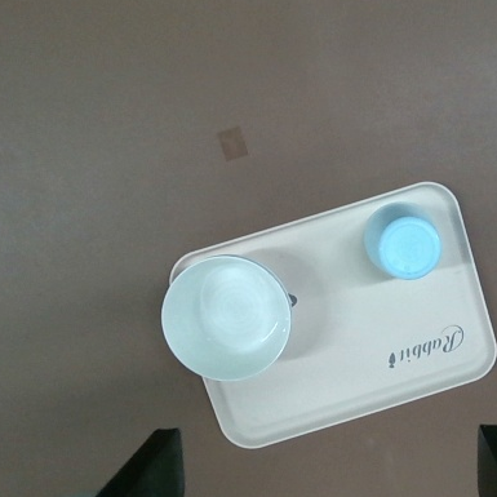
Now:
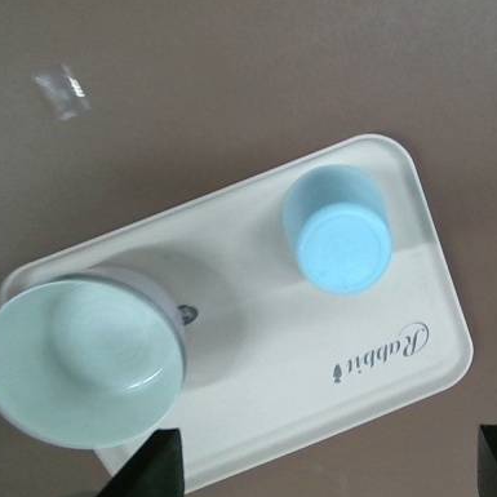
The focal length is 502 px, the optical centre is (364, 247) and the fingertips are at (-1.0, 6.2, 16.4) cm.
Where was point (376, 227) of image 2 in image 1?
[431, 234]
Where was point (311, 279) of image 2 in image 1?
[386, 268]
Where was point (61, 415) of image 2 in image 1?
[199, 358]
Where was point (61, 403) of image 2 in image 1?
[200, 351]
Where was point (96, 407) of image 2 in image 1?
[220, 358]
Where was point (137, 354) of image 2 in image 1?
[253, 323]
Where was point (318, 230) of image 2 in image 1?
[393, 233]
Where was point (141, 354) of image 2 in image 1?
[256, 324]
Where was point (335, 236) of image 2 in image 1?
[404, 237]
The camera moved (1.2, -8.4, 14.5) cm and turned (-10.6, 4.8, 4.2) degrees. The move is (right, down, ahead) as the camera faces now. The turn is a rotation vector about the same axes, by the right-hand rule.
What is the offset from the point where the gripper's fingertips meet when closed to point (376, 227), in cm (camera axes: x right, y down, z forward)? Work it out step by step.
Same point in image 1: (431, 234)
Lens distortion: small
Corrected for the turn = (431, 234) rotated by (10.6, -4.8, -4.2) degrees = (385, 137)
Parallax in y = 137 - 227 = -90 px
Pixels from centre = 137 - 247 = -110 px
Depth = (focal length · move down - pixels from centre · move ahead) / parallax = (502 · (-8.4) - (-110) · 14.5) / (-90) = (-4216.8 - (-1595)) / (-90) = -2621.8 / (-90) = 29.1 cm
Right of the camera = (x - centre x) · depth / focal length = (376 - 364) · 29.1 / 502 = 0.7 cm
Down from the camera = (y - centre y) · depth / focal length = (227 - 247) · 29.1 / 502 = -1.2 cm
From the fingertips = (right, down, depth) - fingertips = (0.7, -1.2, 29.1) - (-1.0, 6.2, 16.4) = (1.7, -7.4, 12.7) cm
Between the fingers? no
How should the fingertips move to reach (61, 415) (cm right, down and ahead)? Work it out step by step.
Same point in image 1: (199, 358)
Lens distortion: small
Corrected for the turn = (199, 358) rotated by (10.6, -4.8, -4.2) degrees = (161, 279)
Parallax in y = 279 - 415 = -136 px
Pixels from centre = 279 - 247 = 32 px
Depth = (focal length · move down - pixels from centre · move ahead) / parallax = (502 · (-8.4) - 32 · 14.5) / (-136) = (-4216.8 - 464) / (-136) = -4680.8 / (-136) = 34.4 cm
Right of the camera ≈ -21.0 cm
Down from the camera ≈ 11.7 cm
From the fingertips = (right, down, depth) - fingertips = (-21.0, 11.7, 34.4) - (-1.0, 6.2, 16.4) = (-20.0, 5.5, 18.0) cm
Between the fingers? no
